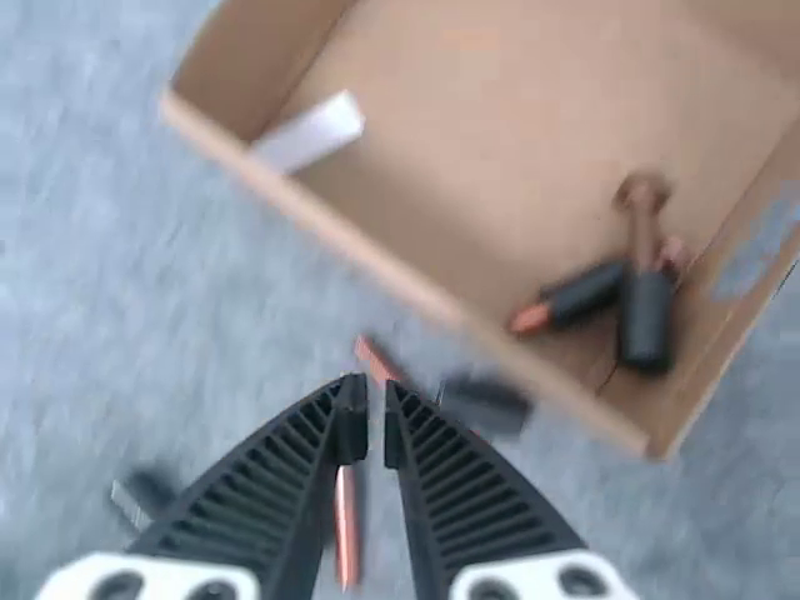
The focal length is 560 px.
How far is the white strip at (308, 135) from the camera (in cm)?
24.5
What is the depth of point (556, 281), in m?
0.236
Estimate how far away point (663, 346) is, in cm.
19.6
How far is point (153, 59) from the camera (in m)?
0.249
